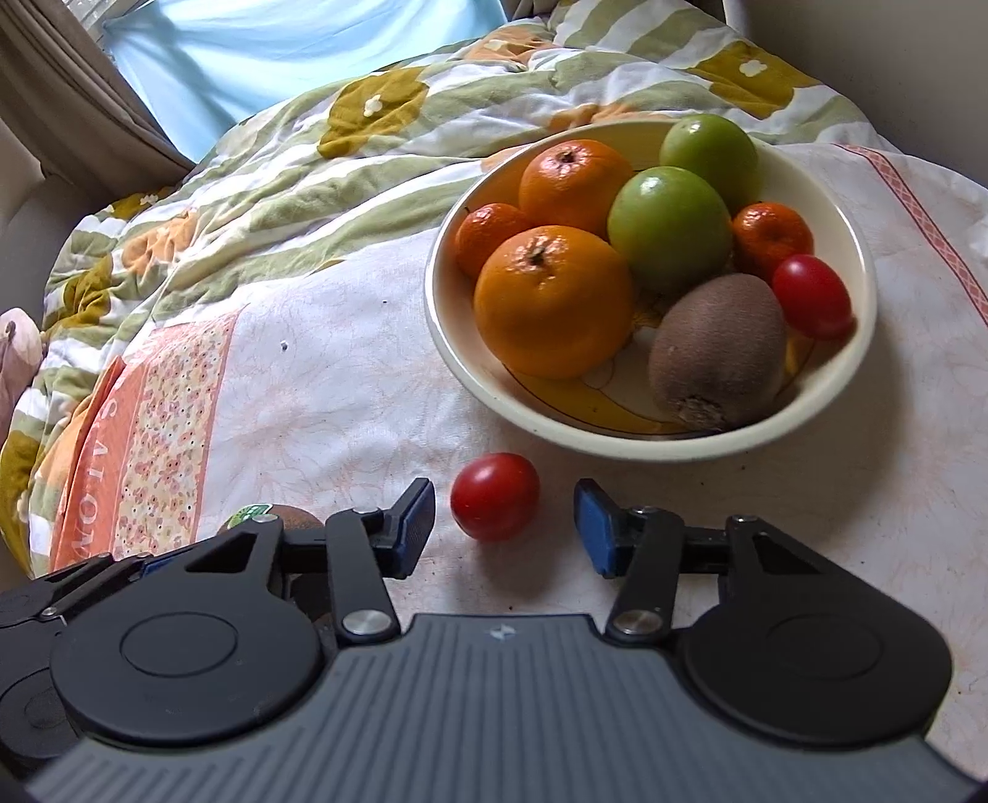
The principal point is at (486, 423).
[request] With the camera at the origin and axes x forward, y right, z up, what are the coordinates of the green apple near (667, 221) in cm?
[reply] (16.0, 6.4, 6.0)
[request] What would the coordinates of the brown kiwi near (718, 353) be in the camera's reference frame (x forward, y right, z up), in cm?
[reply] (13.6, 7.0, 0.9)
